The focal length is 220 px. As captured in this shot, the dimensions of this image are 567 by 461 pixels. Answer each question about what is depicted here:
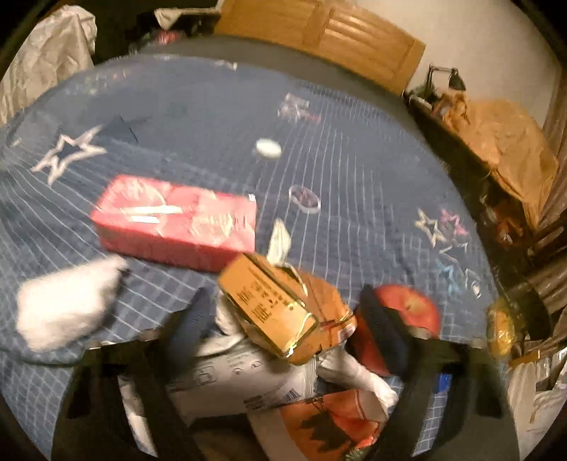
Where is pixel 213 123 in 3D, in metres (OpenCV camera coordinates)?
(-0.111, -0.170, 0.291)

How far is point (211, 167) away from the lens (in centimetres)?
23.1

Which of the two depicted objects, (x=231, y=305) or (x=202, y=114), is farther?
(x=202, y=114)

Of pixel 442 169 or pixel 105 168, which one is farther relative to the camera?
pixel 442 169

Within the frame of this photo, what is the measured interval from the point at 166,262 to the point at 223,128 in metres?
0.23

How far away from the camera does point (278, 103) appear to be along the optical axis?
0.41 metres

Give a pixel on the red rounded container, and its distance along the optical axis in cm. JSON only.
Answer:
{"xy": [411, 308], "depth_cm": 13.2}

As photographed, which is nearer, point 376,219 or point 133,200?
point 133,200

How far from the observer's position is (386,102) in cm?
86.7

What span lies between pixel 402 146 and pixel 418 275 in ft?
1.29

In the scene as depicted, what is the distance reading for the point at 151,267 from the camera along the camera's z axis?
0.474 ft

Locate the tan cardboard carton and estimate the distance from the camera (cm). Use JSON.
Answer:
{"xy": [269, 305], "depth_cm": 9.1}

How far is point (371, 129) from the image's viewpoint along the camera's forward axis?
464mm

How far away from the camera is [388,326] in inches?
3.14

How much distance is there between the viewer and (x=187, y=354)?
73 mm

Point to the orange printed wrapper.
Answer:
[330,426]

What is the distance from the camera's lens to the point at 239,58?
63.7cm

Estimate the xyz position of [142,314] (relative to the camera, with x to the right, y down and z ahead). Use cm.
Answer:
(-10.1, 5.6, 12.1)

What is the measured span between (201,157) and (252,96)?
0.863 ft

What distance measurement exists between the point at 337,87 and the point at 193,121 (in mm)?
689
